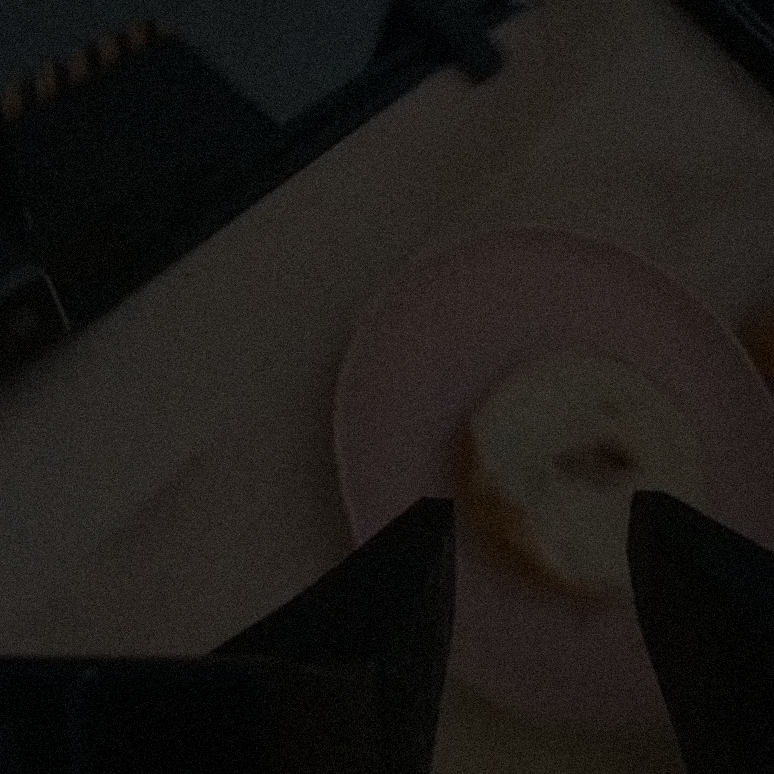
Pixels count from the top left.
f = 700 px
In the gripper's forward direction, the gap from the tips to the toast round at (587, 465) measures thirteen centimetres.
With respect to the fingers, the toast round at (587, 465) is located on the right.
